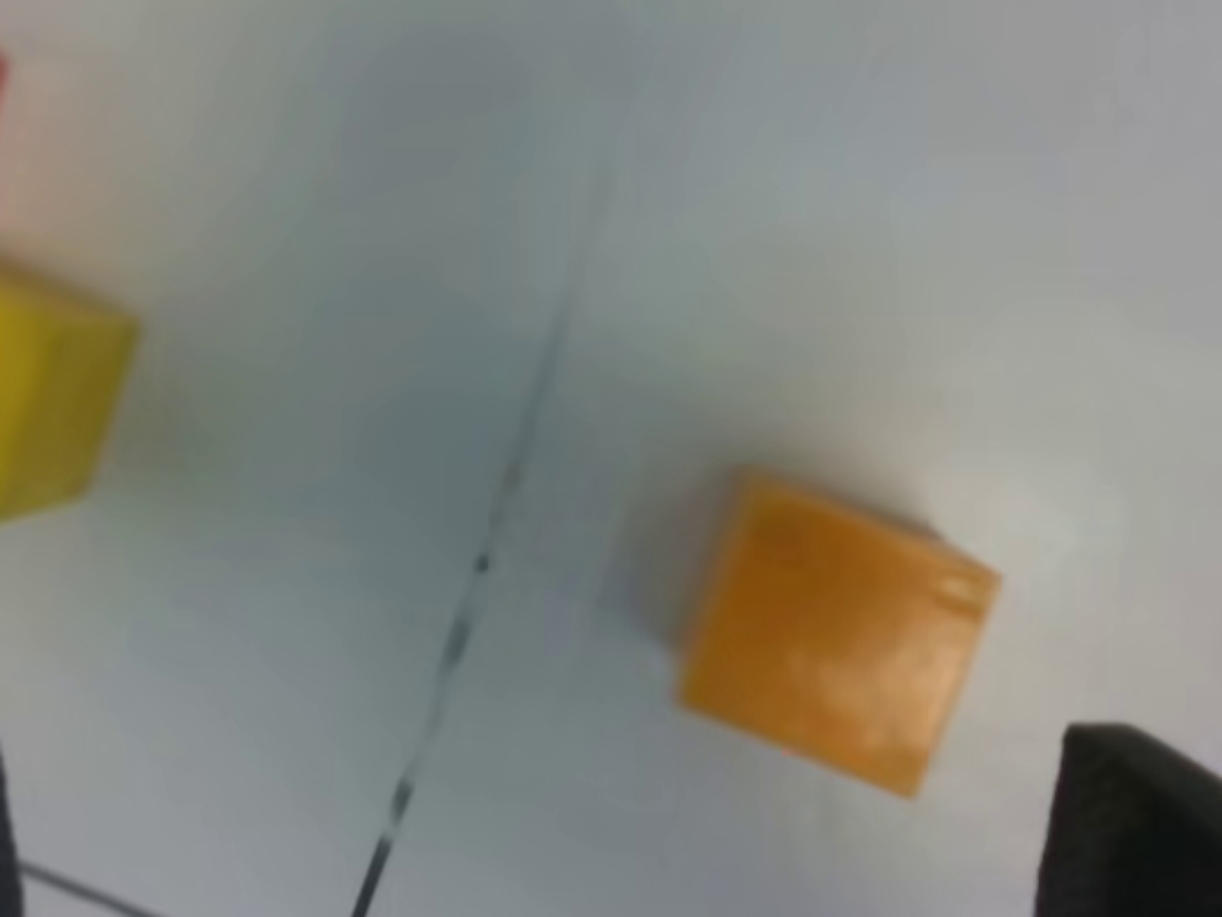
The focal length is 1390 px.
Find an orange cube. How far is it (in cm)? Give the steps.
Pixel: (842, 620)
Endpoints: (709, 585), (961, 683)
Span in pixels = sqrt((961 - 709)^2 + (683 - 585)^2) = 270 px
Actual span: about 4.4 cm
Depth = focal length * actual span / span in pixels = 1390 * 4.4 / 270 = 22.7 cm
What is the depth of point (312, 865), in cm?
29.3
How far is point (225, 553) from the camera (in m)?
0.290
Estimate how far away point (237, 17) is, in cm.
27.9
